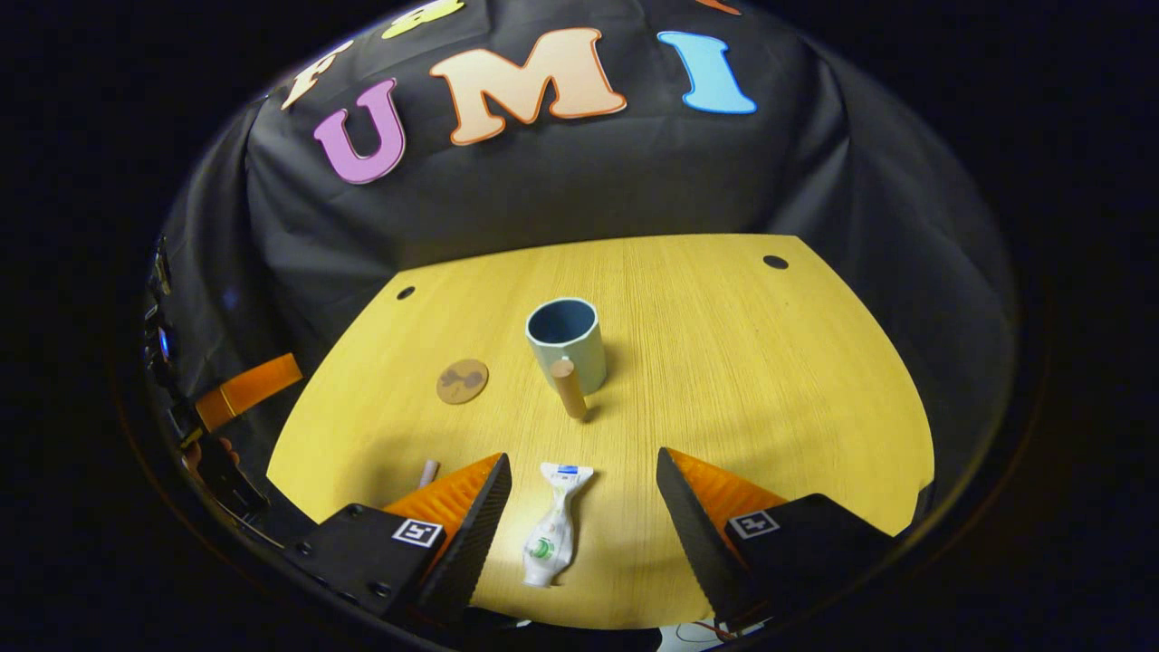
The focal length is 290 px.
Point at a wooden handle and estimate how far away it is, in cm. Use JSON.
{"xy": [565, 377], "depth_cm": 24.4}
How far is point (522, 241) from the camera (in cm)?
65.0
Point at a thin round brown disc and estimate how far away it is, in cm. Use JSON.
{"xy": [460, 383], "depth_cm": 38.5}
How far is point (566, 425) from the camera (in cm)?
31.1
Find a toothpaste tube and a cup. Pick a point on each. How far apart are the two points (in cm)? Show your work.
Toothpaste tube: at (549, 541), depth: about 19.7 cm
Cup: at (565, 320), depth: about 34.3 cm
Gap in the image plane: about 23.1 cm
Depth gap = 34.3 - 19.7 = 14.6 cm
Straight-line distance = sqrt(gap in the image plane^2 + depth gap^2) = sqrt(23.1^2 + 14.6^2) = 27.3 cm
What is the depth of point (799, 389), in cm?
27.5
